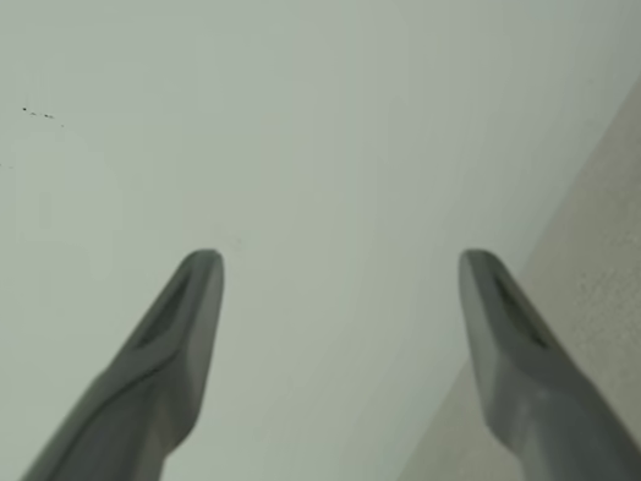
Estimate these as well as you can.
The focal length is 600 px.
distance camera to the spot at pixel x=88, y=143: 68 centimeters
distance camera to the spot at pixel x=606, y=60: 54 centimeters
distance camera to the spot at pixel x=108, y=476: 7 centimeters
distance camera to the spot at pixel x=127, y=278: 78 centimeters
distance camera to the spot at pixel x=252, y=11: 57 centimeters
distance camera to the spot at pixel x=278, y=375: 83 centimeters
